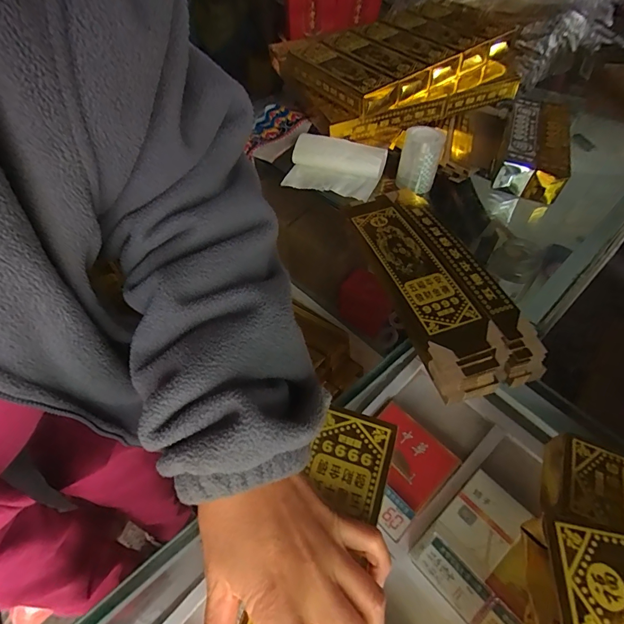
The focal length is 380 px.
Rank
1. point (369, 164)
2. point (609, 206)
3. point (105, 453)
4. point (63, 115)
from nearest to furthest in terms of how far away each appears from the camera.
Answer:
point (63, 115), point (105, 453), point (369, 164), point (609, 206)

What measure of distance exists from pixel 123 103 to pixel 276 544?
241 millimetres

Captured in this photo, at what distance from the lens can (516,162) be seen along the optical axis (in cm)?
49.2

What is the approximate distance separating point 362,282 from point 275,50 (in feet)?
1.44

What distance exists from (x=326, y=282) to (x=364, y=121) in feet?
0.81

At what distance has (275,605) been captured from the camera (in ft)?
0.64

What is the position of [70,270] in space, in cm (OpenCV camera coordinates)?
(-14.0, -2.4, 22.2)

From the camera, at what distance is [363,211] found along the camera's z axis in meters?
0.47

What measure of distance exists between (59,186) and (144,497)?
25.13 inches

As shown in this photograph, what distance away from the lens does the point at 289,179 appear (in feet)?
1.74

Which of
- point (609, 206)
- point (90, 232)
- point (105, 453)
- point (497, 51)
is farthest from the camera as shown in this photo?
point (609, 206)

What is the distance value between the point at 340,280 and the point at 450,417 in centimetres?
30.2

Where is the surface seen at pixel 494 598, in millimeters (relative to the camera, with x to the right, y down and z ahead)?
(138, 217, 290)

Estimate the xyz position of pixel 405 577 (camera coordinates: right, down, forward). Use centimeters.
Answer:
(7.9, 22.4, 32.4)

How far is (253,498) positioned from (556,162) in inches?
20.80

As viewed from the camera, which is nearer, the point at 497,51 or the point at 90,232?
the point at 90,232

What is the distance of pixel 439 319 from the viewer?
0.35 metres

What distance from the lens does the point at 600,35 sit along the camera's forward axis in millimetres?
703

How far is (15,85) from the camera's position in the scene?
157 mm

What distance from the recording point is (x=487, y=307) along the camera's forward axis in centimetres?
35.7

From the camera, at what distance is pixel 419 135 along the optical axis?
19.47 inches

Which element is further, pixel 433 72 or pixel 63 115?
pixel 433 72
